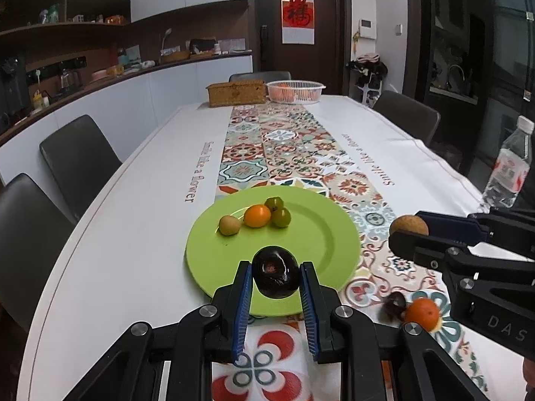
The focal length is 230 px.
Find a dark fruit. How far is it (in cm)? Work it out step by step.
Location: (275, 272)
Opposite edges: (270, 246), (281, 298)
Span in the image = sqrt((281 - 270)^2 + (298 - 246)^2) = 53 px
Real span ≈ 2.7 cm
Depth = focal length * real span / span in the image = 230 * 2.7 / 53 = 11.7 cm
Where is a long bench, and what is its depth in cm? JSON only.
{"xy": [143, 195], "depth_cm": 40.5}
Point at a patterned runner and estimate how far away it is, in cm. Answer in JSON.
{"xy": [278, 142], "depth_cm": 56.6}
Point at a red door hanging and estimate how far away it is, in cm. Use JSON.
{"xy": [297, 14], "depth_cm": 167.7}
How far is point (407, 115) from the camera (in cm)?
67.6
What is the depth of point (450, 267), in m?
0.087
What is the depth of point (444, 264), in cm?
9.1
